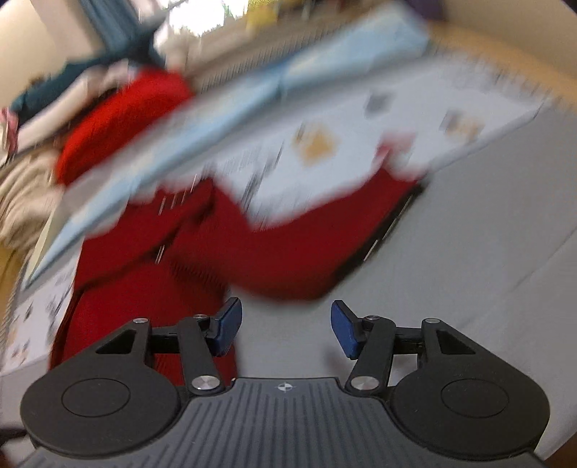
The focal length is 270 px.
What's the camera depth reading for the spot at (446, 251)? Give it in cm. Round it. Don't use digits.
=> twenty-five centimetres
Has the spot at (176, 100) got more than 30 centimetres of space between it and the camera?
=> yes
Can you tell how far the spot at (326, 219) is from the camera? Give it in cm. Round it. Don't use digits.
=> thirty centimetres
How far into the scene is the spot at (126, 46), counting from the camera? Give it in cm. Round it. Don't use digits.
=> sixty-four centimetres
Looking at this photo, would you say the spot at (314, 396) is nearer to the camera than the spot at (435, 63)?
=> yes
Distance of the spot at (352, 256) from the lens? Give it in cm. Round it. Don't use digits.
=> twenty-eight centimetres
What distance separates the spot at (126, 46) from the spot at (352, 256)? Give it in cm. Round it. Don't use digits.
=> one hundred three centimetres
